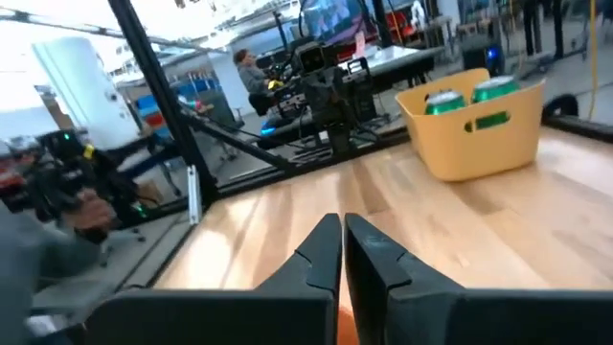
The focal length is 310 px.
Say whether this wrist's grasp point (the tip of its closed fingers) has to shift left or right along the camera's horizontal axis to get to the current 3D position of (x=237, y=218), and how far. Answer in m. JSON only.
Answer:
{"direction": "left", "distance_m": 0.168}

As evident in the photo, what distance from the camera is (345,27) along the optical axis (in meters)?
1.125

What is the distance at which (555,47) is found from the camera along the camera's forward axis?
4.109 metres

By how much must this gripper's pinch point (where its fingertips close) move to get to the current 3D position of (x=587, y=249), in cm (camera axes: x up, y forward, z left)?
(-5.3, 18.8, -25.4)

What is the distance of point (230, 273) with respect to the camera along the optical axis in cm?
46.7

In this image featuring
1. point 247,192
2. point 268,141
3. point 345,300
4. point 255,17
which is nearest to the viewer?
point 345,300

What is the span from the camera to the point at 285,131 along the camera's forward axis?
1076mm

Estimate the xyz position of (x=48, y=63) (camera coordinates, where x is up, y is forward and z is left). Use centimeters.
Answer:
(122.0, 338.4, 289.3)

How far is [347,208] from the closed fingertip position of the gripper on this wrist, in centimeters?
43.3

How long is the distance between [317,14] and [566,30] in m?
4.754

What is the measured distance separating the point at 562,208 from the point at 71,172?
0.913 meters

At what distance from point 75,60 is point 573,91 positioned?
17.251 feet

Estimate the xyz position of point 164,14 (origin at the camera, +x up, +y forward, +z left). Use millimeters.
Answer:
(2183, 4214, 2017)

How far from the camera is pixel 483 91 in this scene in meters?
0.465

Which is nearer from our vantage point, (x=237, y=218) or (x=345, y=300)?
(x=345, y=300)

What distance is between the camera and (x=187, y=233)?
2.200ft

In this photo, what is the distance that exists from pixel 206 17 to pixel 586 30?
16.918 feet

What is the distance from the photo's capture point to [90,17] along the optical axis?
12.114 ft

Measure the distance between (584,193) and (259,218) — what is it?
0.501 metres

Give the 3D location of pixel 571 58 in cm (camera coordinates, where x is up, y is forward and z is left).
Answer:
(148.8, 395.7, -331.5)

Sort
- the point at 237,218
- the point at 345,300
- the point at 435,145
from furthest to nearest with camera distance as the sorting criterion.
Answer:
the point at 237,218 > the point at 435,145 > the point at 345,300

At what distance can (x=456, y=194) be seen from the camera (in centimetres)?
46.1

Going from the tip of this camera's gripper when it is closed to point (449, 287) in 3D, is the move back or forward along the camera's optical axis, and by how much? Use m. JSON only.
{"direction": "back", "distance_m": 0.050}

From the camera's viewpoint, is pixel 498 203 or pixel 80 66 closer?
pixel 498 203

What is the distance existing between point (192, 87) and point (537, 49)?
4831 mm

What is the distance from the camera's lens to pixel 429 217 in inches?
17.03

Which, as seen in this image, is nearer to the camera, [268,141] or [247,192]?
[247,192]
